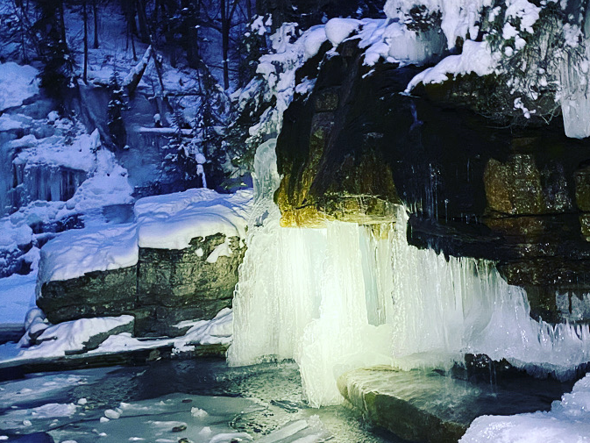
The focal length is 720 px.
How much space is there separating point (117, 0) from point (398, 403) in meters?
27.0

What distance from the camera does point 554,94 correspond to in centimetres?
735

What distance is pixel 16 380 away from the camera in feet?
38.9

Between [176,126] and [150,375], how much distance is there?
50.1ft

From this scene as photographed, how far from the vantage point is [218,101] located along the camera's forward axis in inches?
869

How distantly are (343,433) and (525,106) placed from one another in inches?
161

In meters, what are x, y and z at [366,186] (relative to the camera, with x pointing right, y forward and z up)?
(0.87, 8.74, 0.43)

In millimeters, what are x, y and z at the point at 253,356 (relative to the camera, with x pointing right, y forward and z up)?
(-696, 12479, -2309)

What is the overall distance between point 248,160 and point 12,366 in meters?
5.97

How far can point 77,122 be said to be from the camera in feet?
82.5

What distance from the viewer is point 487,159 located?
7.78 m

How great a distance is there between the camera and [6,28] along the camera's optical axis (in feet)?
92.4

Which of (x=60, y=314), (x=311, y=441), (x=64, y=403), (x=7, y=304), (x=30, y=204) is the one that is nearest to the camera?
(x=311, y=441)

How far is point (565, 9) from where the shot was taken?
719 centimetres

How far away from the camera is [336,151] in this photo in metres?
9.28

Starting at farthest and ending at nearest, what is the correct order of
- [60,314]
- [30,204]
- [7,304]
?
[30,204] → [7,304] → [60,314]

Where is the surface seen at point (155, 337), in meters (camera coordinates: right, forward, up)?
(-2.54, 13.42, -2.11)

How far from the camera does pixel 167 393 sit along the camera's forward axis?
10.4 meters

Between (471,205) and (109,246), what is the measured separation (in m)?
8.09

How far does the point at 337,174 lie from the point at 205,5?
2446cm

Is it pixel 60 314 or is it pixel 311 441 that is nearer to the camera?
pixel 311 441

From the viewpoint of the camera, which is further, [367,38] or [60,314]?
[60,314]
